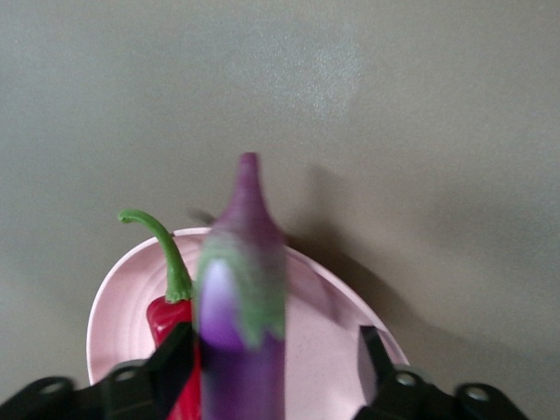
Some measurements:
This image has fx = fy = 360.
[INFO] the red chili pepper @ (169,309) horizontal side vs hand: Left.
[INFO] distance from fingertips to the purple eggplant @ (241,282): 5 cm.
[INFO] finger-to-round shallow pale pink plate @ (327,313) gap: 3 cm.
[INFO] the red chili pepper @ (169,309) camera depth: 17 cm.
